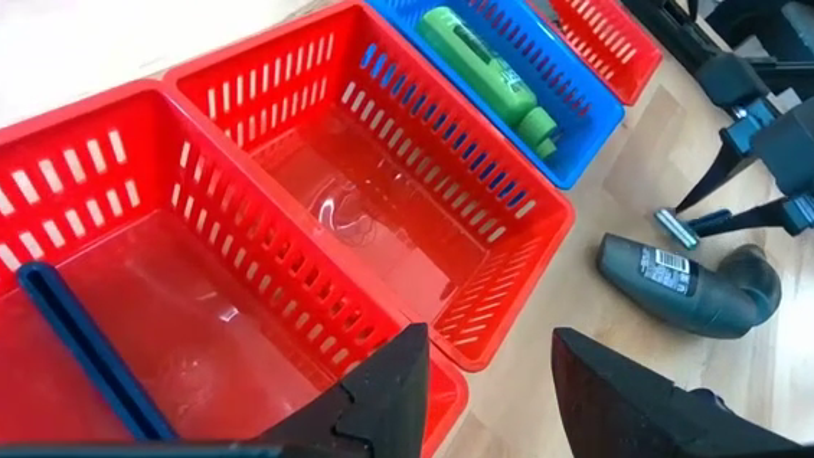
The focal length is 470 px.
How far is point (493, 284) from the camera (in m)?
0.23
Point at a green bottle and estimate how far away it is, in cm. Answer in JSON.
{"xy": [466, 52], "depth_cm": 26.2}
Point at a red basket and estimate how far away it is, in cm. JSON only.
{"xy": [376, 149], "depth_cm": 26.2}
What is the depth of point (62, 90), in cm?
19.6
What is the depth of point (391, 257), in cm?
23.9
